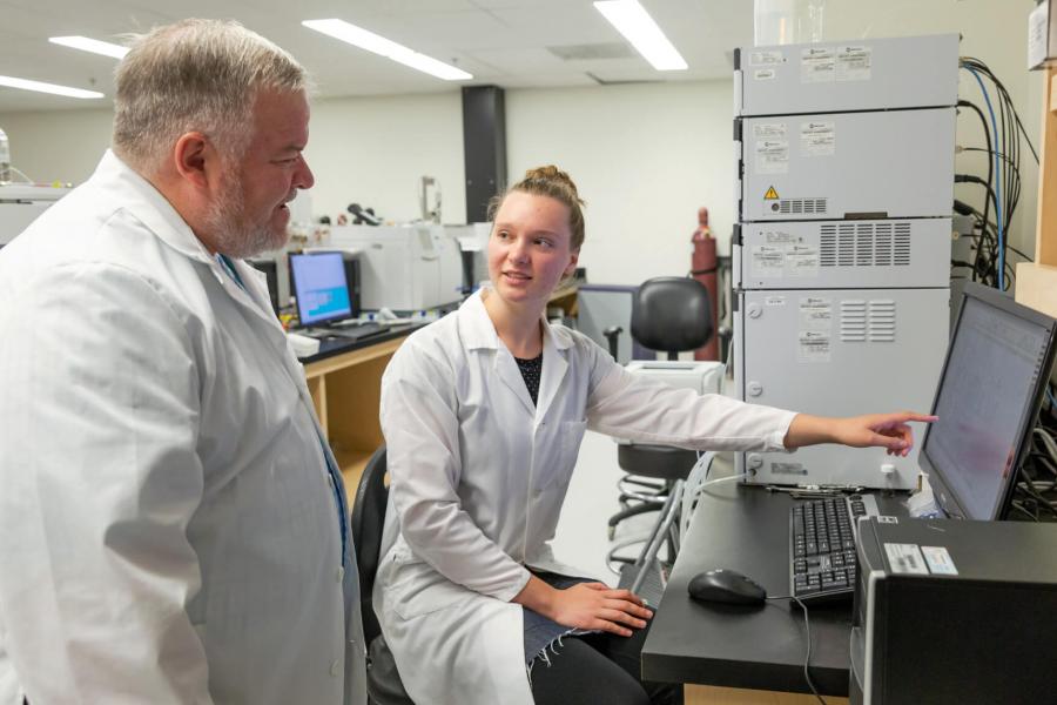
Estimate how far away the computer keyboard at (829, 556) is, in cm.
129.3
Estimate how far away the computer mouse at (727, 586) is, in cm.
118.8
